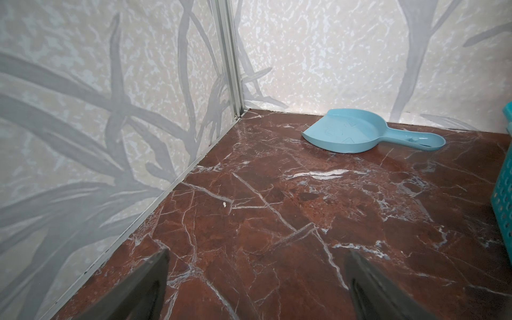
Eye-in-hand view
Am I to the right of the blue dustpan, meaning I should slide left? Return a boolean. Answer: False
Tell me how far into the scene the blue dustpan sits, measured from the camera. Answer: 35.3 centimetres
